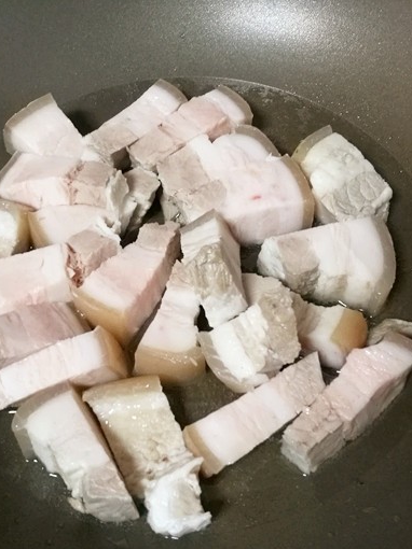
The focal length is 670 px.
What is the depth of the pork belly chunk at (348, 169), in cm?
29.1
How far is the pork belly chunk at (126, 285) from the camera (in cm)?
26.0
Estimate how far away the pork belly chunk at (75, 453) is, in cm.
22.4
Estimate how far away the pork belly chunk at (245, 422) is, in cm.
23.2
